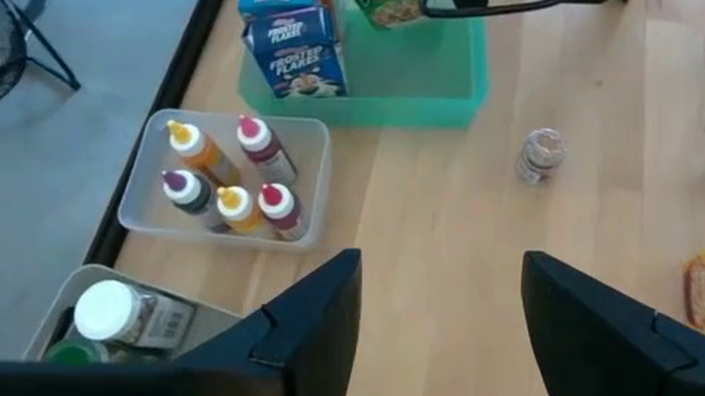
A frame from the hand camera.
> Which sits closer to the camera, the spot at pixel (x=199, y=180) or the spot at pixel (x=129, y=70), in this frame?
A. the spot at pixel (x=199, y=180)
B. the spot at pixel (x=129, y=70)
A
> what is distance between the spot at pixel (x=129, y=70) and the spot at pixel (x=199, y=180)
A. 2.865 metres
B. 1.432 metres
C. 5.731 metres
B
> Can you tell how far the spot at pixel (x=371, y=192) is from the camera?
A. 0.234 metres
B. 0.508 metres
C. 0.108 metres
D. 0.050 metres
B
